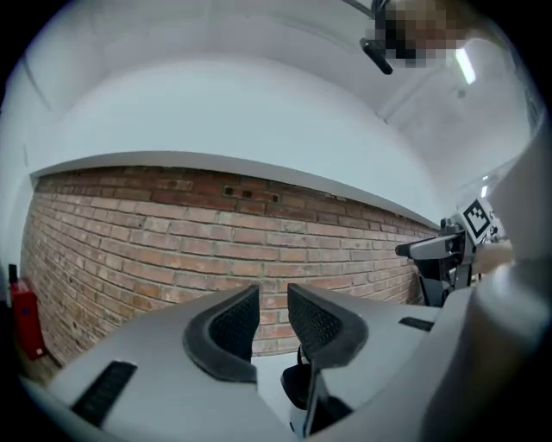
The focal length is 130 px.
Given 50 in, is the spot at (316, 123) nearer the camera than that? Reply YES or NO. YES.
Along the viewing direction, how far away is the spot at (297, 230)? The spot at (297, 230) sits about 531 mm away.
